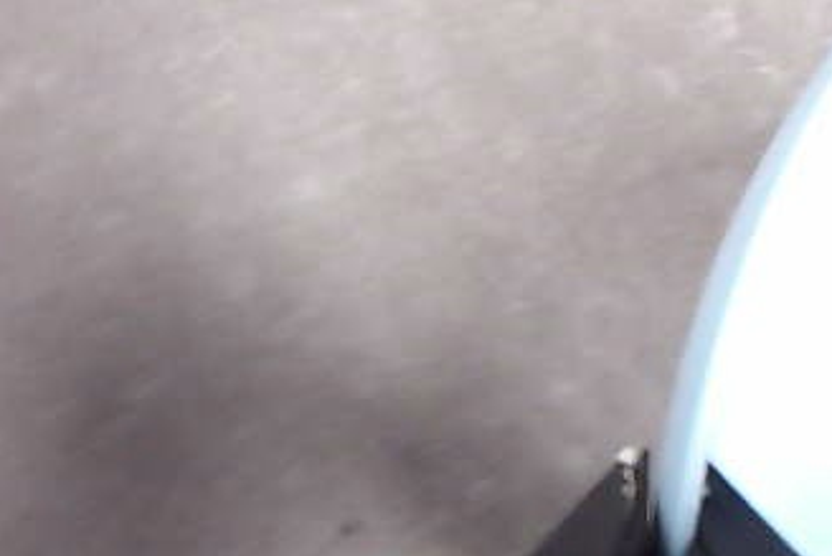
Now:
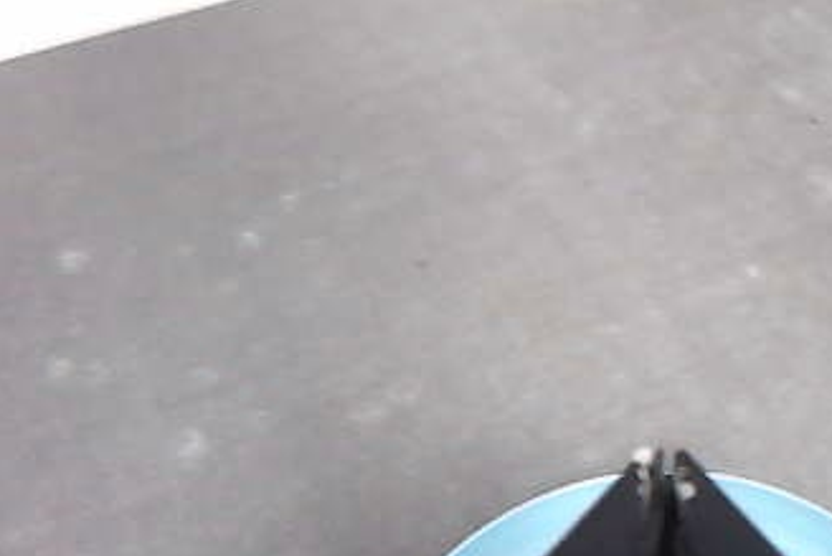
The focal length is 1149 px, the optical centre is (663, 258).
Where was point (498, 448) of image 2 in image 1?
[176, 168]
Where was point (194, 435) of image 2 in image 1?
out of view
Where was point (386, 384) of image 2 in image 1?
[7, 59]
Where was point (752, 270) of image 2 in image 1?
out of view
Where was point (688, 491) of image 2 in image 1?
on the gripper
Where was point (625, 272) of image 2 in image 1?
out of view
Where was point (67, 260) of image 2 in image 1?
out of view
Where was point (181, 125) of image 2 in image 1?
out of view
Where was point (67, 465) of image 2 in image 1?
out of view
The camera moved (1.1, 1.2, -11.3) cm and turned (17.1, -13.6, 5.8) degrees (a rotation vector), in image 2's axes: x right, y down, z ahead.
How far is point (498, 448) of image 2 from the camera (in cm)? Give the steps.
Match in image 1: (176, 168)
Lens distortion: small
Corrected for the turn = (176, 168) rotated by (-17.1, 13.6, -5.8) degrees = (477, 545)
Parallax in y = 545 - 448 = 97 px
Pixels from centre = 545 - 258 = 287 px
Depth = (focal length × move down - pixels from centre × move ahead) / parallax = (1149 × 1.2 - 287 × (-11.3)) / 97 = (1378.8 - (-3243.1)) / 97 = 4621.9 / 97 = 47.6 cm
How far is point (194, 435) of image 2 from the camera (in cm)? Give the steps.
Match in image 1: out of view, so can't triangulate
Depth by eye ≈ 47.6 cm
